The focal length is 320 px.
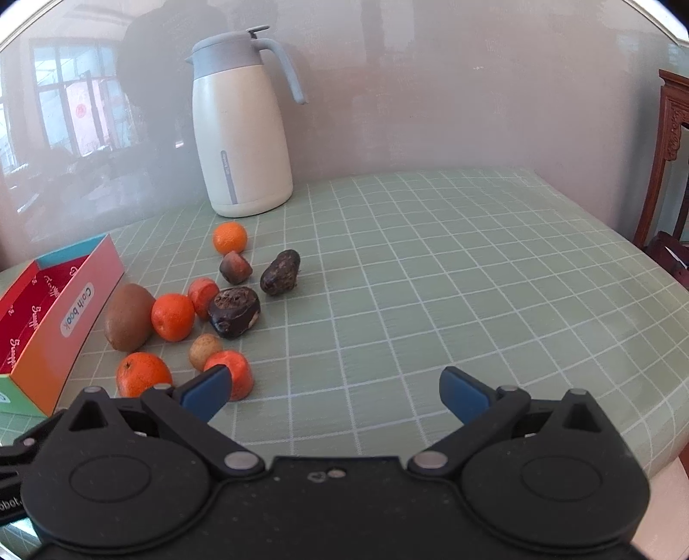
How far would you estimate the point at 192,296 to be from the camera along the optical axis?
0.818 ft

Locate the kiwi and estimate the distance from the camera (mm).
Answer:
(128, 317), 219 mm

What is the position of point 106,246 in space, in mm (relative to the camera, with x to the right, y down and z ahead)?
(-278, -57, 314)

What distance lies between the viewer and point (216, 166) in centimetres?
38.2

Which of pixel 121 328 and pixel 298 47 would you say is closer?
pixel 121 328

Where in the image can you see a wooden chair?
[654,172]

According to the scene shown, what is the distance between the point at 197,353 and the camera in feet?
0.666

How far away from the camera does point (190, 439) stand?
0.198 feet

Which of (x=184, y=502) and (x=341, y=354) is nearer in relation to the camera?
(x=184, y=502)

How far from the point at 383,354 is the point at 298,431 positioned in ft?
0.257

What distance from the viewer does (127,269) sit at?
0.360 metres

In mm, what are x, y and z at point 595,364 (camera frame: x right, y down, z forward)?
(186, 51, 170)

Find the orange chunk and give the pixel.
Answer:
[232,373]

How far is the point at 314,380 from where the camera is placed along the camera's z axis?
204 mm

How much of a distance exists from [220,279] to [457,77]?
0.503m

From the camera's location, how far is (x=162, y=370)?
0.618 feet

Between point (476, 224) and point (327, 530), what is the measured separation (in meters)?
0.368

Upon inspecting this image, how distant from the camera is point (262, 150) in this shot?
1.255 feet

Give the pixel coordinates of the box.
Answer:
(51, 319)

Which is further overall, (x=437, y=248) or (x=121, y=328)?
(x=437, y=248)

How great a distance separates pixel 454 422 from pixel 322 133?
470 millimetres
